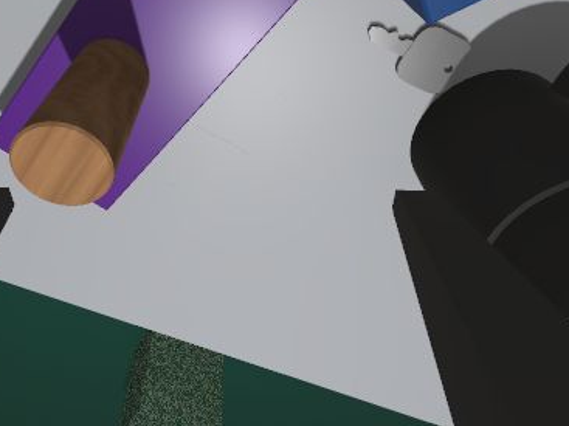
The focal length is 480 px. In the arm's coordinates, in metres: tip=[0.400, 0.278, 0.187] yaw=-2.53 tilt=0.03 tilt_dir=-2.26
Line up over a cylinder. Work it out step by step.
Cylinder: pixel (82, 126)
Where the gripper would land: (222, 11)
Offset right in the picture ≈ -0.037 m
Offset up in the picture ≈ -0.013 m
Picture right, in the arm's axes = (cos(yaw), sin(yaw)) = (cos(-2.53), sin(-2.53)) = (-0.819, -0.574)
Picture up, in the arm's axes = (-sin(yaw), cos(yaw)) = (0.574, -0.819)
Move = offset right × picture right + offset up × picture up = -0.037 × (-0.819, -0.574) + (-0.013) × (0.574, -0.819) = (0.023, 0.032) m
Goal = tip + move = (0.400, 0.278) + (0.023, 0.032) = (0.423, 0.310) m
Length of the move = √(0.023² + 0.032²) = 0.039 m
Lined up already (within 0.02 m)? 0.039 ≥ 0.02, so no
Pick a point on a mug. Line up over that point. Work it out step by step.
Mug: pixel (534, 155)
Where the gripper would land: (222, 11)
Offset right in the picture ≈ 0.113 m
Offset up in the picture ≈ -0.040 m
Picture right, in the arm's axes = (cos(yaw), sin(yaw)) = (cos(-2.53), sin(-2.53)) = (-0.819, -0.574)
Picture up, in the arm's axes = (-sin(yaw), cos(yaw)) = (0.574, -0.819)
Move = offset right × picture right + offset up × picture up = 0.113 × (-0.819, -0.574) + (-0.040) × (0.574, -0.819) = (-0.116, -0.032) m
Goal = tip + move = (0.400, 0.278) + (-0.116, -0.032) = (0.284, 0.246) m
Length of the move = √((-0.116)² + (-0.032)²) = 0.120 m
Lined up already (within 0.02 m)? 0.120 ≥ 0.02, so no
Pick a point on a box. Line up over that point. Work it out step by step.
Box: pixel (175, 5)
Where the gripper would land: (222, 11)
Offset right in the picture ≈ -0.017 m
Offset up in the picture ≈ 0.002 m
Picture right, in the arm's axes = (cos(yaw), sin(yaw)) = (cos(-2.53), sin(-2.53)) = (-0.819, -0.574)
Picture up, in the arm's axes = (-sin(yaw), cos(yaw)) = (0.574, -0.819)
Move = offset right × picture right + offset up × picture up = -0.017 × (-0.819, -0.574) + 0.002 × (0.574, -0.819) = (0.015, 0.008) m
Goal = tip + move = (0.400, 0.278) + (0.015, 0.008) = (0.415, 0.286) m
Length of the move = √(0.015² + 0.008²) = 0.017 m
Lined up already (within 0.02 m)? 0.017 < 0.02, so yes
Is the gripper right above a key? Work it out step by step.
Key: pixel (425, 54)
Where the gripper would land: (222, 11)
Offset right in the picture ≈ 0.090 m
Offset up in the picture ≈ -0.025 m
Picture right, in the arm's axes = (cos(yaw), sin(yaw)) = (cos(-2.53), sin(-2.53)) = (-0.819, -0.574)
Picture up, in the arm's axes = (-sin(yaw), cos(yaw)) = (0.574, -0.819)
Move = offset right × picture right + offset up × picture up = 0.090 × (-0.819, -0.574) + (-0.025) × (0.574, -0.819) = (-0.088, -0.031) m
Goal = tip + move = (0.400, 0.278) + (-0.088, -0.031) = (0.312, 0.247) m
Length of the move = √((-0.088)² + (-0.031)²) = 0.093 m
Lined up (within 0.02 m)? 0.093 ≥ 0.02, so no
